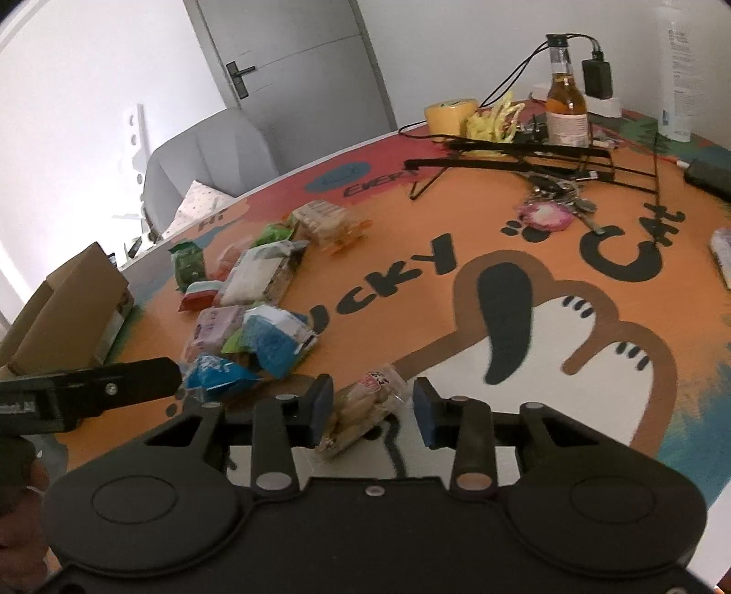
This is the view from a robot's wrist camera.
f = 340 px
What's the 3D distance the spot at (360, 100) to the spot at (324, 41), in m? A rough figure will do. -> 0.43
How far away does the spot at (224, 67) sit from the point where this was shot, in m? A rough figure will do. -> 1.40
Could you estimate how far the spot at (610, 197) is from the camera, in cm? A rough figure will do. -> 25
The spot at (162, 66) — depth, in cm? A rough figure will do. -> 126
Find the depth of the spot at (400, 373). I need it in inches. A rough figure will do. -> 7
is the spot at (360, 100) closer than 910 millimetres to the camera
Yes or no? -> No
